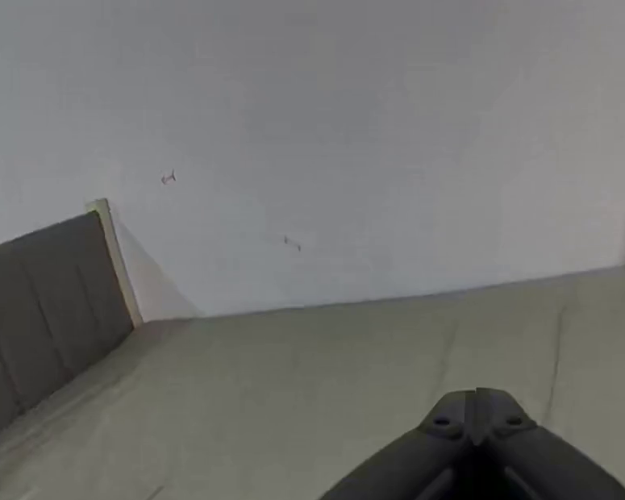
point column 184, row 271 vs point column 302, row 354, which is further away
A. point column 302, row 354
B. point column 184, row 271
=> B
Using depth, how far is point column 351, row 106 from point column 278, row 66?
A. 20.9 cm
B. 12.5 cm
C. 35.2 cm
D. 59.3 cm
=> A
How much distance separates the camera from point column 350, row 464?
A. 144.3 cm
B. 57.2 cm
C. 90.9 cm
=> B
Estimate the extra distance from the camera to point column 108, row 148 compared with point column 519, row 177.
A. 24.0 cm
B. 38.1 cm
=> B
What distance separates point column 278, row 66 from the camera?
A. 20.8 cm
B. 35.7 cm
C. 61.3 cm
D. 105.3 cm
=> D
